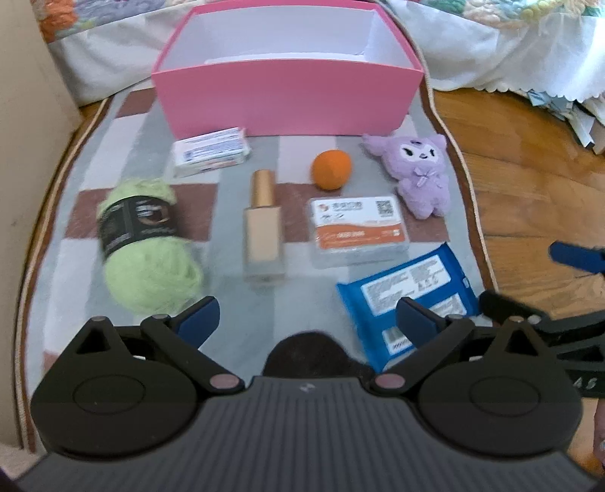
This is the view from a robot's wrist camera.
The distance from the camera to the spot at pixel (328, 274) is 26.1cm.
As the crow flies, the spot at pixel (466, 236) to the spot at pixel (233, 119) is 30.3cm.
The spot at pixel (500, 200) lies at roughly 32.8cm from the camera.
The spot at pixel (344, 360) sits 22.3cm from the camera.
